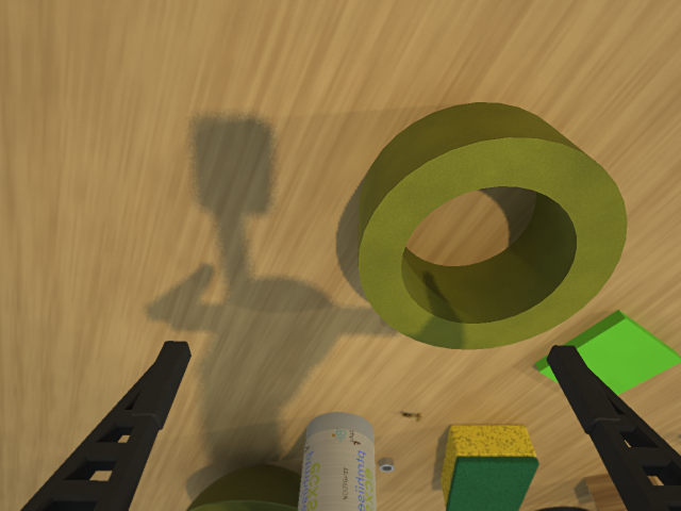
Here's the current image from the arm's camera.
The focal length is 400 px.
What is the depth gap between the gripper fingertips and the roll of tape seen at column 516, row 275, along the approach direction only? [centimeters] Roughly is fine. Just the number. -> 9
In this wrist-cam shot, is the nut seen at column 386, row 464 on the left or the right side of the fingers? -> right
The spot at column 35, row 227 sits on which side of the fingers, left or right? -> left
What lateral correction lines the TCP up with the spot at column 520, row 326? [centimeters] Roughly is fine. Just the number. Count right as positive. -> +8
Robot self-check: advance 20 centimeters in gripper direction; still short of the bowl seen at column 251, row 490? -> no
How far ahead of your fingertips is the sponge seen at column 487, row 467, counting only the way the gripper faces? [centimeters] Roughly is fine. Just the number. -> 8
